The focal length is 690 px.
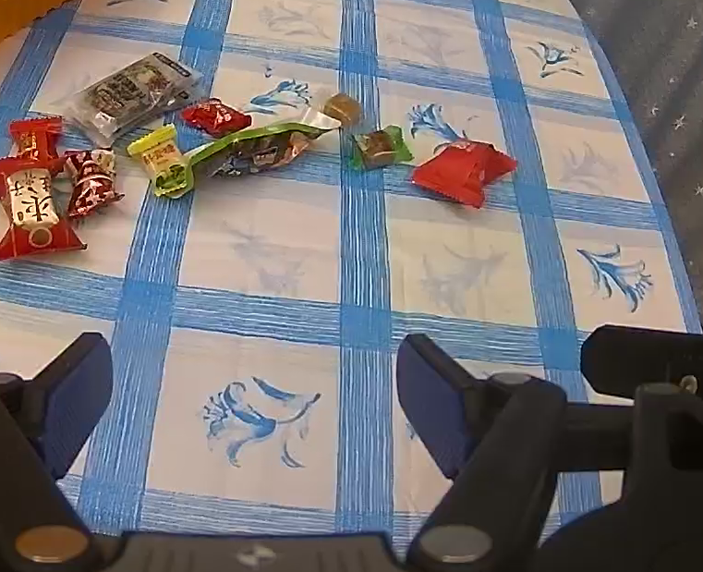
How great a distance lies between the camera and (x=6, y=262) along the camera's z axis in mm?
340

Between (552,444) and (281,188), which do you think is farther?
(281,188)

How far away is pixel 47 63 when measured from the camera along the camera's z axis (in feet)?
1.397

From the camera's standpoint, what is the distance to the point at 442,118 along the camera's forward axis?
0.485 meters

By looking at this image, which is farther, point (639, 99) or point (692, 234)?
point (692, 234)

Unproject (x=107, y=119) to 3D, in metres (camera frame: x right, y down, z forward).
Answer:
(-0.146, -0.099, 0.388)

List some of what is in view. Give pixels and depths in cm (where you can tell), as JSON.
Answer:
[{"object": "blue-checked tablecloth", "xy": [273, 298], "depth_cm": 37.4}, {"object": "big red candy", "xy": [30, 200], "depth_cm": 33.3}, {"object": "long green packet", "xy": [246, 152], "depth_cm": 39.1}, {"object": "dark clear packet", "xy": [135, 94]}, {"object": "red packet", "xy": [463, 173], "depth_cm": 42.6}]

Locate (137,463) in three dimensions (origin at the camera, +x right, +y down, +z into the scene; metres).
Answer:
(-0.098, 0.086, 0.306)

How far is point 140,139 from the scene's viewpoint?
0.395 metres

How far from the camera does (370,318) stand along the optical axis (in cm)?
38.1

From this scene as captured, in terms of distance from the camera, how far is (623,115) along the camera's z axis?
21.23 inches

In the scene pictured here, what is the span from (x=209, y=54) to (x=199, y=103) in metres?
0.053

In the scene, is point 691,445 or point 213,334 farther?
point 213,334

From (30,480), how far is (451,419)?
0.067m

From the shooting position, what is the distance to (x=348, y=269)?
0.394 metres

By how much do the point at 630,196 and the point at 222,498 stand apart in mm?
359

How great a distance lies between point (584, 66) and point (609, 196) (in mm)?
152

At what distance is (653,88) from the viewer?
108.9cm
